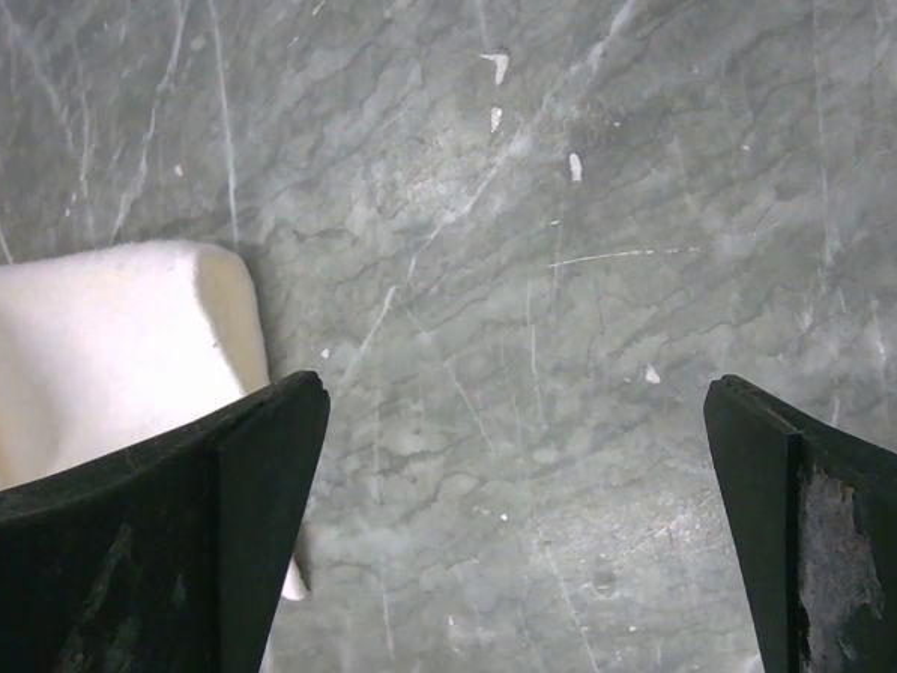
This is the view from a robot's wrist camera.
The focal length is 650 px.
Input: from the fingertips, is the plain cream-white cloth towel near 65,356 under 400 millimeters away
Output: yep
